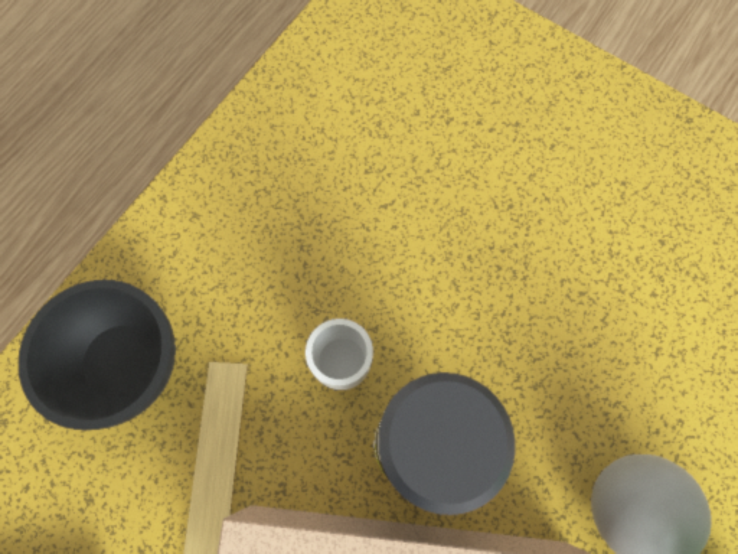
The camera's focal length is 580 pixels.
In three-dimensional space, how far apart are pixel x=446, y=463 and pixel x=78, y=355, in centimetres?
about 24.7 cm

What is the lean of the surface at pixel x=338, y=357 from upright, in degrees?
about 90 deg

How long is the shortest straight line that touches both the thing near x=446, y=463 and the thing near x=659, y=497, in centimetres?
about 7.0 cm

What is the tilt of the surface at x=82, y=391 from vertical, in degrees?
about 46 deg

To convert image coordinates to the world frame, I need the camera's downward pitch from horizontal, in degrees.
about 73 deg

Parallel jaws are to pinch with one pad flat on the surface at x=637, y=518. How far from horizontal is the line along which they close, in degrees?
about 54 deg

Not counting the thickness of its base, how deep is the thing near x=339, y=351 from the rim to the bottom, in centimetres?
about 3.6 cm

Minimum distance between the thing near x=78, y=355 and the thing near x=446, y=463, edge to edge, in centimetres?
about 12.0 cm

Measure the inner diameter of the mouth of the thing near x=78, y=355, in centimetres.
about 7.4 cm

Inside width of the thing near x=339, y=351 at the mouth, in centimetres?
about 3.1 cm

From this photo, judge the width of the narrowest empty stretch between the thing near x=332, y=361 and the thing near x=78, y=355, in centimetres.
about 7.5 cm

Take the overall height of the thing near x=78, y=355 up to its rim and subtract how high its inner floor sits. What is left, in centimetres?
about 3.3 cm

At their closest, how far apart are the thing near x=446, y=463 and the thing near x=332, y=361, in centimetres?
about 2.2 cm

